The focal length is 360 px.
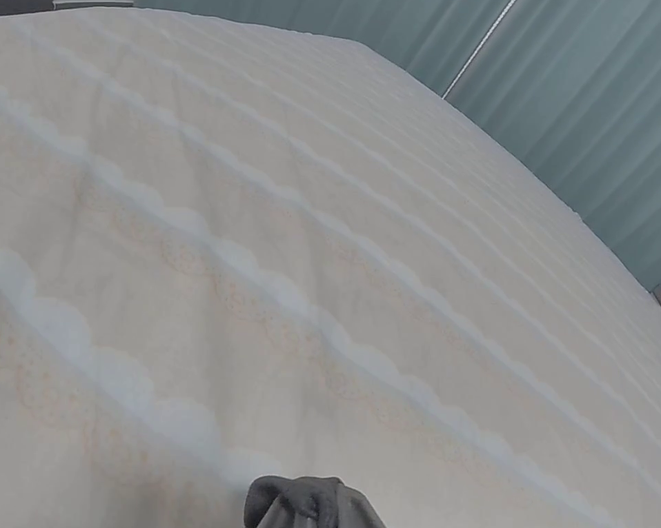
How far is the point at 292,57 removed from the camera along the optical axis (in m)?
0.504

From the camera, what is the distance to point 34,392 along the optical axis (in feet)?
0.277

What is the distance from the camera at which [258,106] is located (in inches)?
11.98

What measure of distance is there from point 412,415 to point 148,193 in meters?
0.167

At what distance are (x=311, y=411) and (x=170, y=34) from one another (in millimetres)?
423

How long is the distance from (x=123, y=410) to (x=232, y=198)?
13.0cm

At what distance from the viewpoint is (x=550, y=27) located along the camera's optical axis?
3.510 ft

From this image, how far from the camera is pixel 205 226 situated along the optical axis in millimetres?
170

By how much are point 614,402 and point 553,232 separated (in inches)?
15.38

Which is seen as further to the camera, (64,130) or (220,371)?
(64,130)

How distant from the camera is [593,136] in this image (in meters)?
1.190

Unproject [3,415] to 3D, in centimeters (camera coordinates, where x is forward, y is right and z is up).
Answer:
(7.5, -9.6, -4.1)

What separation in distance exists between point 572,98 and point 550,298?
1.258 meters

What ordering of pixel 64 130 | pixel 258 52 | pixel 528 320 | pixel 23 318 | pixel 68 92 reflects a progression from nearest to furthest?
1. pixel 23 318
2. pixel 64 130
3. pixel 68 92
4. pixel 528 320
5. pixel 258 52

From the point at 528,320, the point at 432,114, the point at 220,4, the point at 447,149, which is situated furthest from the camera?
the point at 220,4

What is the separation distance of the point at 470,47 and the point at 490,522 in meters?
1.513

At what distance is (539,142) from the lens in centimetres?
128.4

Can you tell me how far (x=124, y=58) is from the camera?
0.855 ft

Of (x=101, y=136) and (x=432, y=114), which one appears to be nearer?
(x=101, y=136)

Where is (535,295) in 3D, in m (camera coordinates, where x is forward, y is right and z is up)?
(0.331, 0.206, -0.027)

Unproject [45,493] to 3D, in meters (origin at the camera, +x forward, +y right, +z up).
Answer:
(0.068, -0.079, -0.060)

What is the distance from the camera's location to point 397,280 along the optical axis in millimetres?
219

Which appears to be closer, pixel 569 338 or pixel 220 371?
pixel 220 371
